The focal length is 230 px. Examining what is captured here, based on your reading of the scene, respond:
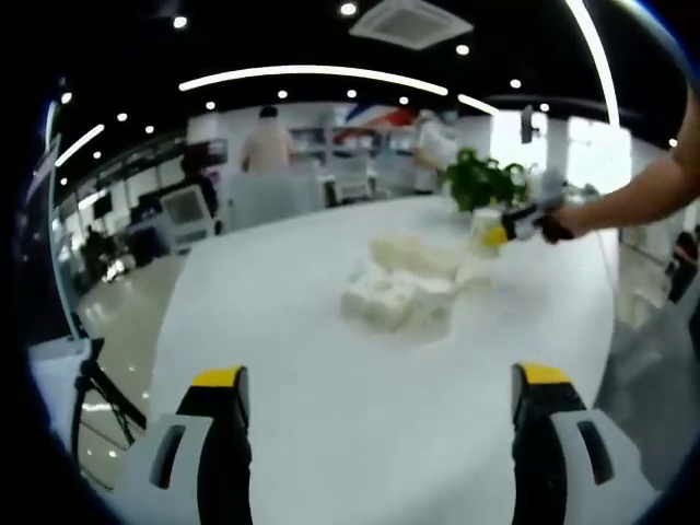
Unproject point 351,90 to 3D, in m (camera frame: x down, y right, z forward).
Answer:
(-4.382, -0.533, 4.476)

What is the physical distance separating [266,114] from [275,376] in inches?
97.68

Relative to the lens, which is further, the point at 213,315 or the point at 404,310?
the point at 213,315

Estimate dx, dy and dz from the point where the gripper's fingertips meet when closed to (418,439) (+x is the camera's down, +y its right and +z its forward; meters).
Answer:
(0.134, 0.051, 0.076)

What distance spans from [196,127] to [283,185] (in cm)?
450.5

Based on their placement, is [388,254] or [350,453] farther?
[388,254]

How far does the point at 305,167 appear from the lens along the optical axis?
103.4 cm

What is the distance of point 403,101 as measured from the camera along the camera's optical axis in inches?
205.48

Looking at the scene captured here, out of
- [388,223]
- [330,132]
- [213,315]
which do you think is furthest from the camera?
[330,132]

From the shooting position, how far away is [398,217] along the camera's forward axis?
38.50 inches

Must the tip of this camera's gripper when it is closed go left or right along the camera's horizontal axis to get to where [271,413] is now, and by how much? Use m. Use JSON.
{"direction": "left", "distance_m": 0.121}

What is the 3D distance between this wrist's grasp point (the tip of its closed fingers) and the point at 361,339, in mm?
233

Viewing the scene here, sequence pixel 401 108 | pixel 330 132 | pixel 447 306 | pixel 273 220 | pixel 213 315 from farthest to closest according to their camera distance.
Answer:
pixel 401 108 > pixel 330 132 > pixel 273 220 > pixel 213 315 > pixel 447 306

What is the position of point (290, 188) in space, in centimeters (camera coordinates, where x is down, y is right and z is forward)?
(-38.0, -39.3, 101.2)

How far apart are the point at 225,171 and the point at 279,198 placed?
7.075 ft

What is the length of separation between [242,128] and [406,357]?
5.29 m

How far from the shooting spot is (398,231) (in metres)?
0.81

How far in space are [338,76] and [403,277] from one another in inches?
235.51

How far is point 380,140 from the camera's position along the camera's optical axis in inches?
199.84

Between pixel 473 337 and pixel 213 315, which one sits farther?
pixel 213 315

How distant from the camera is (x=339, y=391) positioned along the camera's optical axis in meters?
0.26

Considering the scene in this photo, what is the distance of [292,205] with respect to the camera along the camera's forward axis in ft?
3.39

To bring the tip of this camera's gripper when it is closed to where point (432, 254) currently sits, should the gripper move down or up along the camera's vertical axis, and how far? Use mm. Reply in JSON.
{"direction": "up", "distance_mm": 77}

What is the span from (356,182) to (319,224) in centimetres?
222.2

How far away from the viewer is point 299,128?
4.29 m

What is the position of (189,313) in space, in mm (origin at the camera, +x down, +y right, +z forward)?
(98, -406, 391)

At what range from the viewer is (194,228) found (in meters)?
1.49
